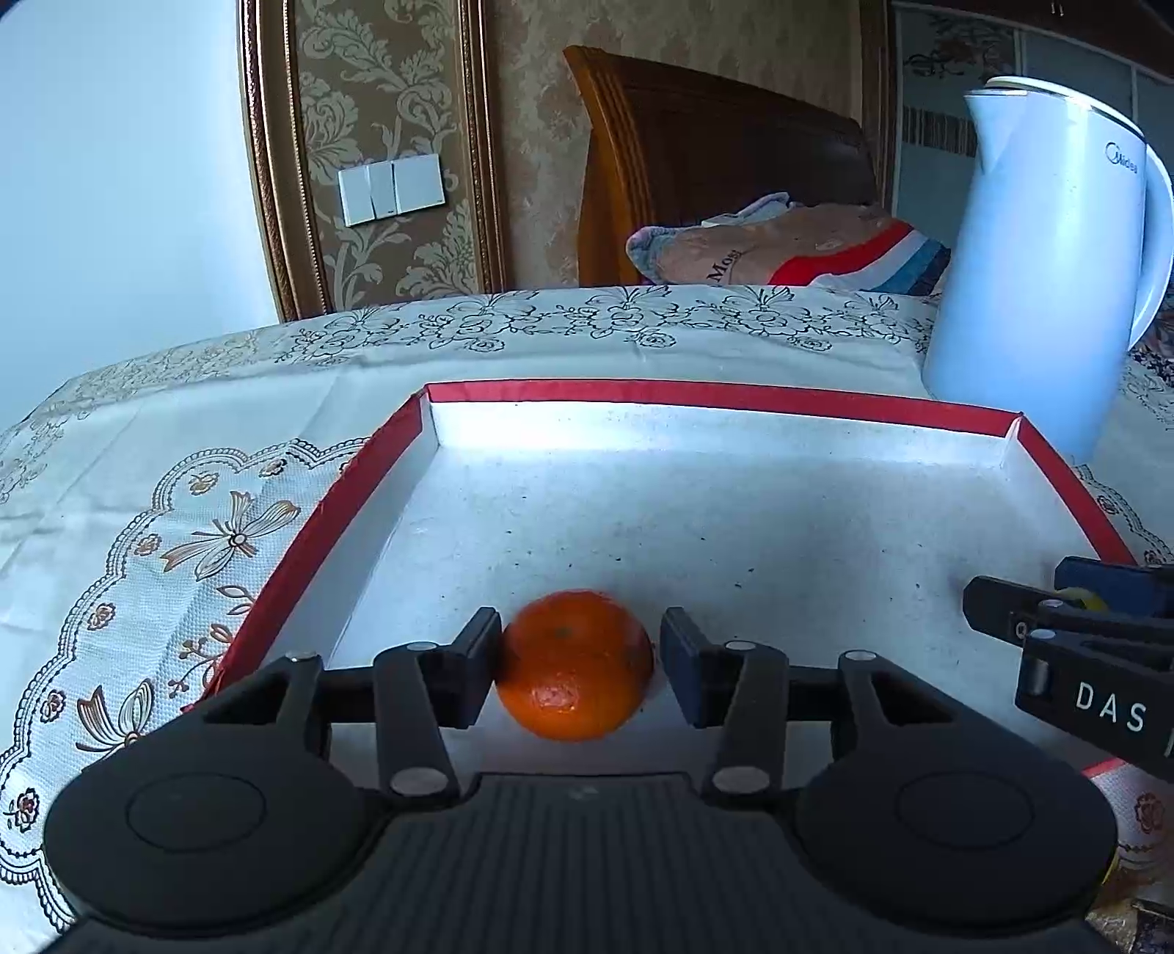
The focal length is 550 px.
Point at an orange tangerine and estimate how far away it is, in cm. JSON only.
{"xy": [574, 665], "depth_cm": 13.2}
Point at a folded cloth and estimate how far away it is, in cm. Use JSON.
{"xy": [793, 246], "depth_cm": 99.1}
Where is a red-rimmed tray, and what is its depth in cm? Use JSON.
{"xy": [705, 397], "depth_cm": 24.6}
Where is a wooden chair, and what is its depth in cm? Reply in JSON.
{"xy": [705, 162], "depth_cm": 110.8}
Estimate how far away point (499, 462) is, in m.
0.255
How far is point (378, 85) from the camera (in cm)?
61.4
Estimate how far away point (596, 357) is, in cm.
35.5
